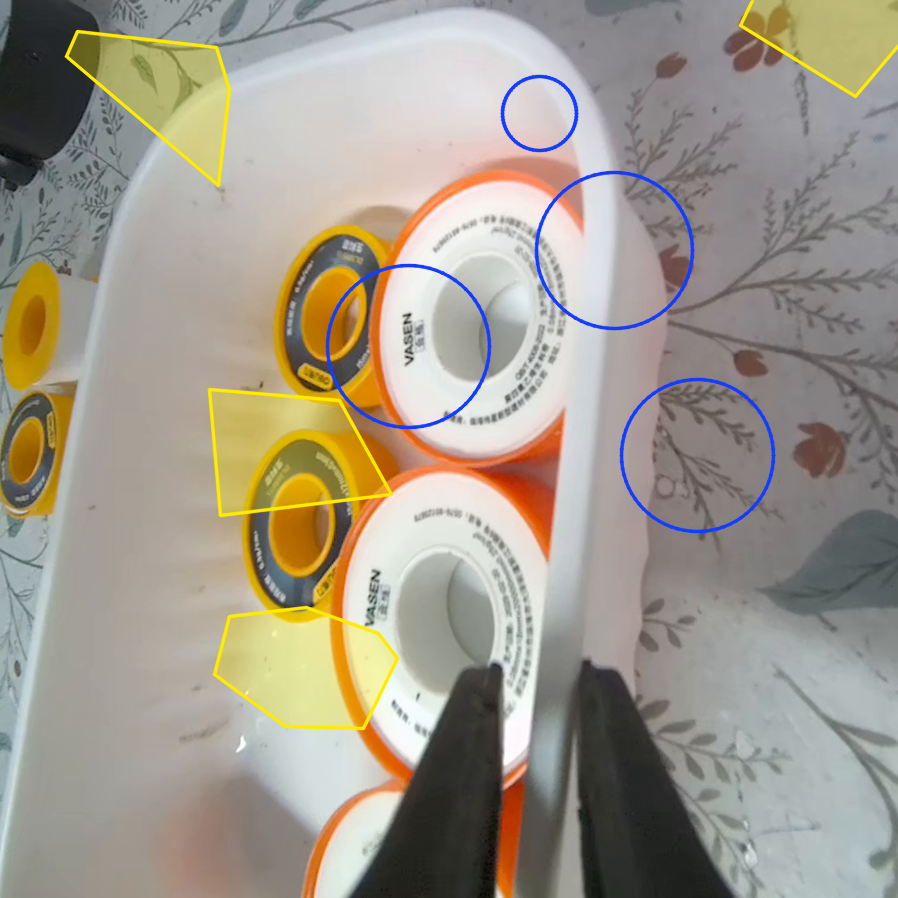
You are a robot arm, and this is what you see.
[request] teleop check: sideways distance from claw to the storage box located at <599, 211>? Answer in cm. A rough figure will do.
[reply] right 1 centimeter
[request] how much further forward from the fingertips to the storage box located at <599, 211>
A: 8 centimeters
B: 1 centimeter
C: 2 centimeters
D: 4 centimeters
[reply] D
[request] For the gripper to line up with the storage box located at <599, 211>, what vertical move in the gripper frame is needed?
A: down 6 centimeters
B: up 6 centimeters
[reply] B
